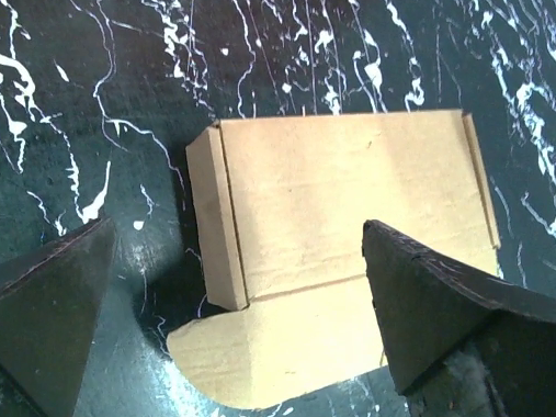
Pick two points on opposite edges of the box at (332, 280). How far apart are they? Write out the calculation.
Real size ~ 13.9 cm
Opposite edges: (326, 116), (337, 381)
Apparent size = sqrt((337 - 326)**2 + (381 - 116)**2) = 265 px
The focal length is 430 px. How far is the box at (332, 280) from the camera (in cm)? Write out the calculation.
Distance = focal length * real size / apparent size = 430 * 13.9 / 265 = 22.6 cm
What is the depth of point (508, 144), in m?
0.373
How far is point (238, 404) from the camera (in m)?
0.198
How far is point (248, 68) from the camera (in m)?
0.287
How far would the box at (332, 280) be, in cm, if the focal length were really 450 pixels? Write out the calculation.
Distance = focal length * real size / apparent size = 450 * 13.9 / 265 = 23.6 cm
